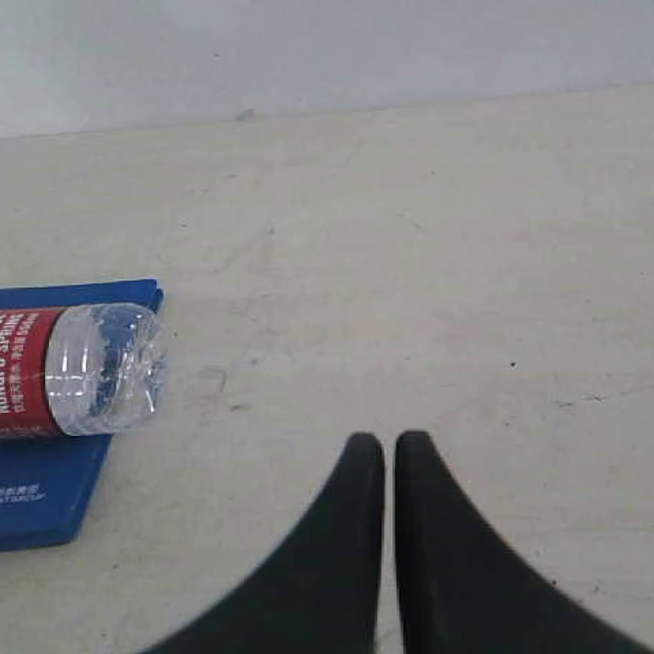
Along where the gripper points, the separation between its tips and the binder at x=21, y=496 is 17 centimetres.
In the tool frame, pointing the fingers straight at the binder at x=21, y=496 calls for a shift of 17 centimetres left and 13 centimetres down.
